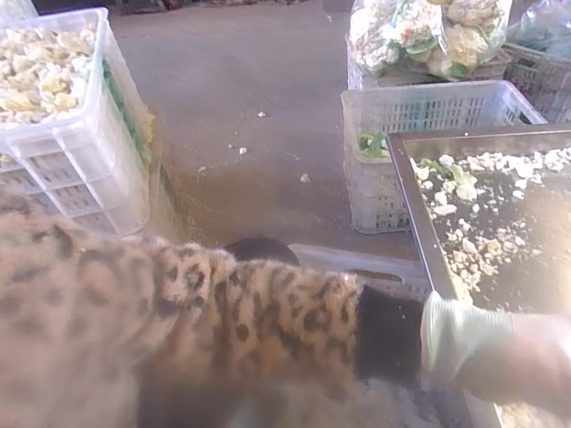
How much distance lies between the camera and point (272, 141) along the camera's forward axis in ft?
4.458

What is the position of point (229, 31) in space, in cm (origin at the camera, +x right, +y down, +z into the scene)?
(-28.1, -94.0, 185.2)

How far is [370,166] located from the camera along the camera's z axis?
85.4cm

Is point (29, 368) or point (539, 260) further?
point (539, 260)

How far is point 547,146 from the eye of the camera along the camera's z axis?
58.8cm

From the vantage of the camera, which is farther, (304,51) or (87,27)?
(304,51)

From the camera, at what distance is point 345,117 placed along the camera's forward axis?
1014mm

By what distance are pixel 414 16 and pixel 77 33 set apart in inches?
32.13

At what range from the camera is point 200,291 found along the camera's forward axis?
0.296 metres

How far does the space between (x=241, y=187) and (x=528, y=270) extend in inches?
35.63

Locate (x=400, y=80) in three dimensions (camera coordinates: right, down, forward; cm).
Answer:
(36.9, -42.8, 110.7)

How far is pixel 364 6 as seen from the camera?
3.359 feet

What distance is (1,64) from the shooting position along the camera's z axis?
0.732 metres

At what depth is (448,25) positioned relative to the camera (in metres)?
0.999

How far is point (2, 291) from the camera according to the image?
16.7cm

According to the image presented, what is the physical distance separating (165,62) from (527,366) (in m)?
1.853

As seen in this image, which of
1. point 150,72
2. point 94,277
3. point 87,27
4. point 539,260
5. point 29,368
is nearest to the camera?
point 29,368

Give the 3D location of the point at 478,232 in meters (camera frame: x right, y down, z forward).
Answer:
(0.281, 0.026, 0.511)

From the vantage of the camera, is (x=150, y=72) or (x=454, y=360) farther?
(x=150, y=72)

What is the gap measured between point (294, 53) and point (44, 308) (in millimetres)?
1844

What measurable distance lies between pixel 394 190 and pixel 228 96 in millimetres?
937

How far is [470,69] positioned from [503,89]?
11.3 cm

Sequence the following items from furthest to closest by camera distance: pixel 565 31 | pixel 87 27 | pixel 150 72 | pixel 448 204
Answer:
pixel 150 72 → pixel 565 31 → pixel 87 27 → pixel 448 204
